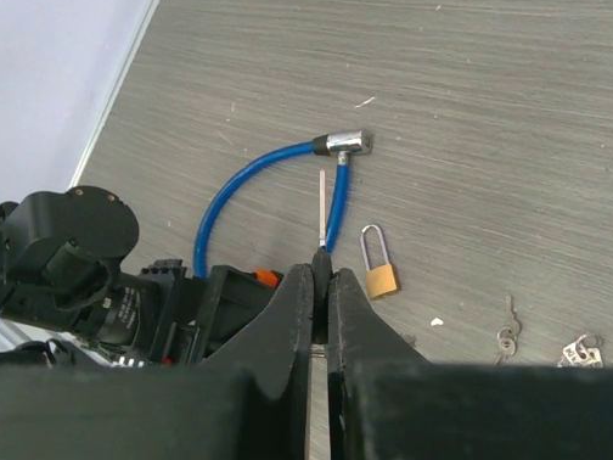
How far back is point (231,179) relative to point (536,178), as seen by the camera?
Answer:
17.5 centimeters
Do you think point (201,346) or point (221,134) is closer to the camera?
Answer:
point (201,346)
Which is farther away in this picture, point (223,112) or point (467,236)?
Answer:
point (223,112)
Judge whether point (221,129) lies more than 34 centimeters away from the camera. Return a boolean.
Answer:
true
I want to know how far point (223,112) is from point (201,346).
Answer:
35.2 centimeters
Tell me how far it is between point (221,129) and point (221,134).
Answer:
0.7 centimeters
